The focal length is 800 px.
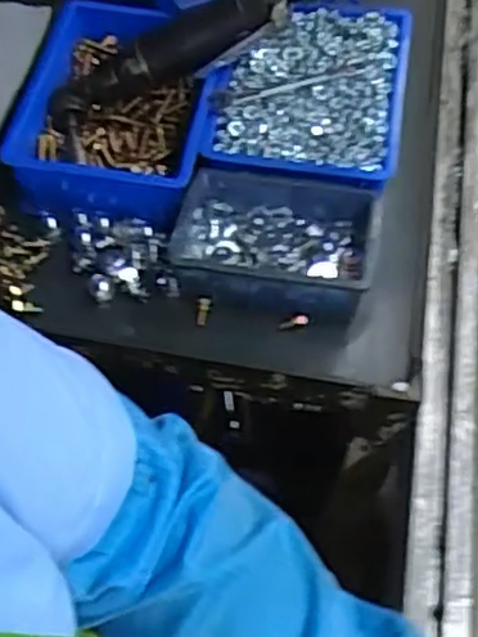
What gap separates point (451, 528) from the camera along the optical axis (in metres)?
0.54

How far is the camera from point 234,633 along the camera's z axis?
0.37m

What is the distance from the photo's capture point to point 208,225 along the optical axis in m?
0.62

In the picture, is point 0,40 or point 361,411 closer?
point 361,411

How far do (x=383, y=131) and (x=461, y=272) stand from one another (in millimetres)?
128

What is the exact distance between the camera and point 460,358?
0.60 m

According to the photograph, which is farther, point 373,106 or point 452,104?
point 452,104

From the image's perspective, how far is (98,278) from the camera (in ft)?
1.98

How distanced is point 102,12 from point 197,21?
0.346 feet

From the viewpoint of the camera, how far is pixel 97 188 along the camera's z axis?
0.65 metres

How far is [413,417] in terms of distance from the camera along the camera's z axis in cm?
57.4

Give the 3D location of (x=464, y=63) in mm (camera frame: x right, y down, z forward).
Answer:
(215, -243, 781)

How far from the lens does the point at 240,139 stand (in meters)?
0.63

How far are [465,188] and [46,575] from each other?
1.686 feet

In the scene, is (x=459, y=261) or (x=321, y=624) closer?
(x=321, y=624)

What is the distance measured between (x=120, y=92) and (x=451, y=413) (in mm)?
371

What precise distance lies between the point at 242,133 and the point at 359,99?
3.94 inches

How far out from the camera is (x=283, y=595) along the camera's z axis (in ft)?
1.24

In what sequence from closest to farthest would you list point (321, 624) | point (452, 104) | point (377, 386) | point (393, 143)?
point (321, 624), point (377, 386), point (393, 143), point (452, 104)

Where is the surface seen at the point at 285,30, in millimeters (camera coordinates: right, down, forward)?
(39, -239, 672)

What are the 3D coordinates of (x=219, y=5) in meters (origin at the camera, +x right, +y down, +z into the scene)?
(-0.017, -0.254, 0.655)

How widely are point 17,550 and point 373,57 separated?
52.4 cm

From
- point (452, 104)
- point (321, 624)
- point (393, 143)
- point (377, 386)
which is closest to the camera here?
point (321, 624)
